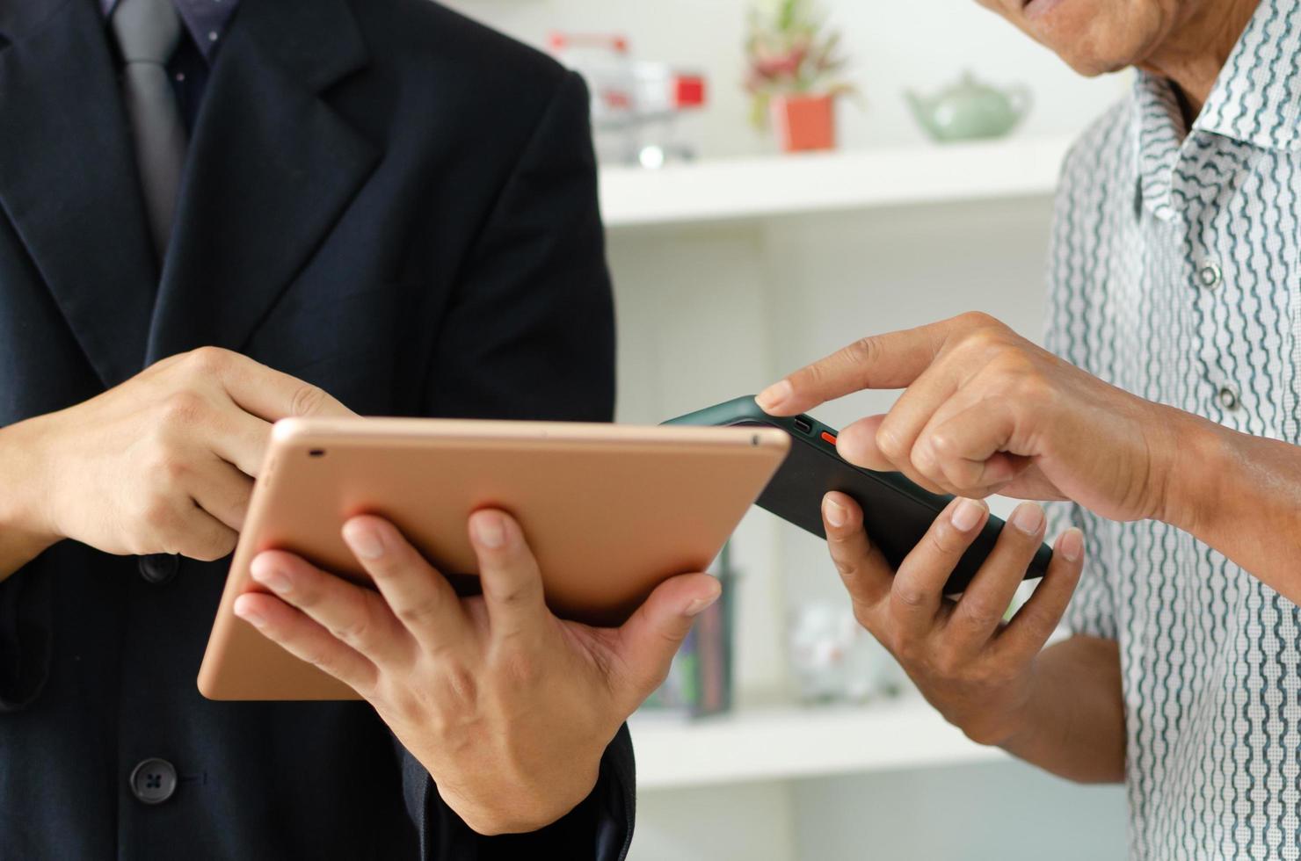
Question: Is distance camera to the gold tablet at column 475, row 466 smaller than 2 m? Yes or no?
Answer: yes

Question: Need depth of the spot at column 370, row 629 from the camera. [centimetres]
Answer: 86.5 cm

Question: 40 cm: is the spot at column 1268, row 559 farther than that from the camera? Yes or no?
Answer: yes

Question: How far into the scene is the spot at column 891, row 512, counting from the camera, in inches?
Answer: 40.8 in

